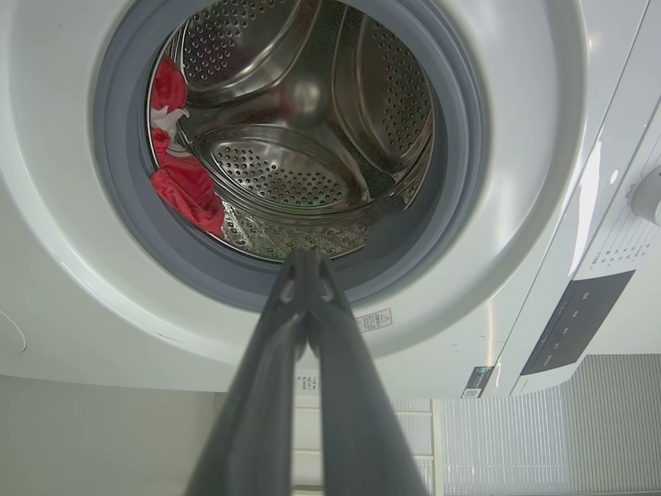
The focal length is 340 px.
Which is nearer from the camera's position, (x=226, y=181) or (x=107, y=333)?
(x=107, y=333)

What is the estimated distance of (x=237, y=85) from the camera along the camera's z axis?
608 mm

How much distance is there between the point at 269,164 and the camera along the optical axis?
2.301 feet

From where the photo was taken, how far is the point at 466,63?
0.26 meters

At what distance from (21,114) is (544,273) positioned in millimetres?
508

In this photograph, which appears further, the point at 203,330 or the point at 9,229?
the point at 203,330

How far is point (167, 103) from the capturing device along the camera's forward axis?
1.420 ft

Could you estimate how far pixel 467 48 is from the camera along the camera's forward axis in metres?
0.25

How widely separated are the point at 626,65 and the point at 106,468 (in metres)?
1.13

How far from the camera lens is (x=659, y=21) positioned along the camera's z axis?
230 millimetres

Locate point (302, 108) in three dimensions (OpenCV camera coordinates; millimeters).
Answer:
(-54, -265, 638)

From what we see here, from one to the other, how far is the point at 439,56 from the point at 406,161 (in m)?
0.44

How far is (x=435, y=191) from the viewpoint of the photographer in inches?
12.64

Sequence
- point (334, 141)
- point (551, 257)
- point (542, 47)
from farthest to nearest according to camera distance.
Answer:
point (334, 141) > point (551, 257) > point (542, 47)

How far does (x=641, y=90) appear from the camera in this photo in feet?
0.84

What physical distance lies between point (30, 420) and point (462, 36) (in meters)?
0.84

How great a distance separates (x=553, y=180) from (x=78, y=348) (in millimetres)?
555

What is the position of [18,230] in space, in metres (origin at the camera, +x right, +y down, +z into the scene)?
(-0.308, -0.017, 0.312)

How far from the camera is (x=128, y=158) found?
0.998ft

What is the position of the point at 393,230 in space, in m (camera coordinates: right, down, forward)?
(0.072, -0.020, 0.397)

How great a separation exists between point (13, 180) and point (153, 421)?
0.95 m

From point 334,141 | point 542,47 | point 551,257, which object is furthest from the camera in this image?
point 334,141
